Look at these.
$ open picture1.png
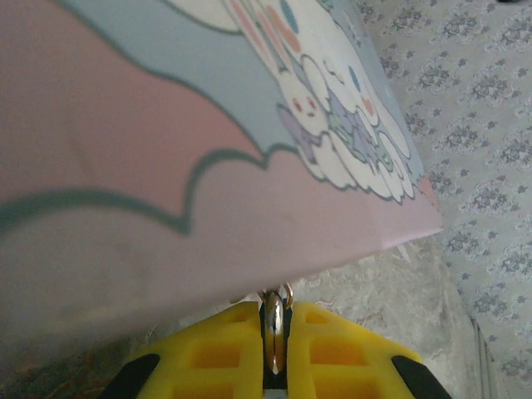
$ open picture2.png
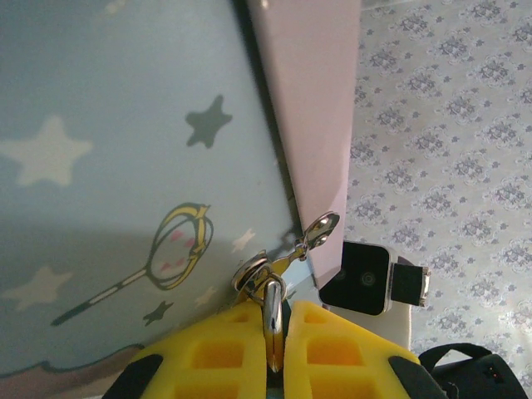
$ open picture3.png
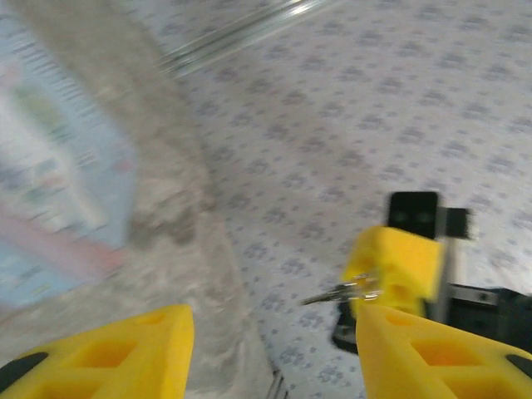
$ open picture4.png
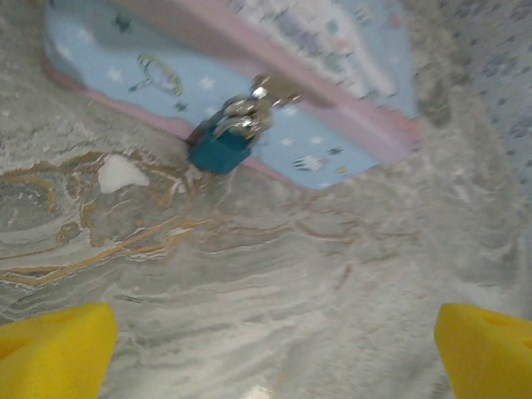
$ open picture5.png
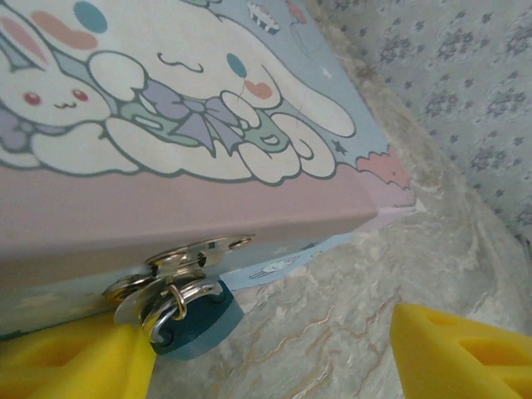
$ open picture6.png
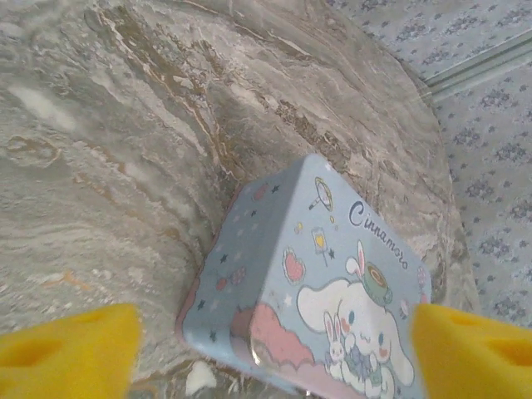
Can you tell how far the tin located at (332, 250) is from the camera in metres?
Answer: 0.197 m
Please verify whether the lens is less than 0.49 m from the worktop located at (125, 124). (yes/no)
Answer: yes
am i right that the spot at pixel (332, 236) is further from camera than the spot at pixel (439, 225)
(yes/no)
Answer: no
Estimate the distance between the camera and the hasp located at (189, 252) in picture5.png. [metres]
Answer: 0.056 m
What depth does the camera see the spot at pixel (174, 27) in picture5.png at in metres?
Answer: 0.071 m
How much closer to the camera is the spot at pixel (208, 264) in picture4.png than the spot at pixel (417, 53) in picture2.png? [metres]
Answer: 0.470 m
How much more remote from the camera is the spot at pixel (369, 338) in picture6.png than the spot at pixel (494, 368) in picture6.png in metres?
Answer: 0.143 m
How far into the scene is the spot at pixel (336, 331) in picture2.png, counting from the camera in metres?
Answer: 0.073 m
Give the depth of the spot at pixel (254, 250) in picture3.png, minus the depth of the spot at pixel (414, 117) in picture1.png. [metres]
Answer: 0.125 m
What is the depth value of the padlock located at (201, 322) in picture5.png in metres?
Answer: 0.077 m
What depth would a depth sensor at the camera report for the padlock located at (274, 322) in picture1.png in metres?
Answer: 0.073 m
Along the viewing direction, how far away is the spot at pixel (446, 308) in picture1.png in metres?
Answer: 0.423 m
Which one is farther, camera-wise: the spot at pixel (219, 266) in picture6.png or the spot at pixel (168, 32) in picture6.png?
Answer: the spot at pixel (168, 32) in picture6.png
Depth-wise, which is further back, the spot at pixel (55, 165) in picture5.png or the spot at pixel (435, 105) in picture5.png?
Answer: the spot at pixel (435, 105) in picture5.png
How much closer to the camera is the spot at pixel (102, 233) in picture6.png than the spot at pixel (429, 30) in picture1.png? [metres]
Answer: 0.382 m
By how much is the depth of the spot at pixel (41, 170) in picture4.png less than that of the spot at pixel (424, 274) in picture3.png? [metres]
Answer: 0.032 m
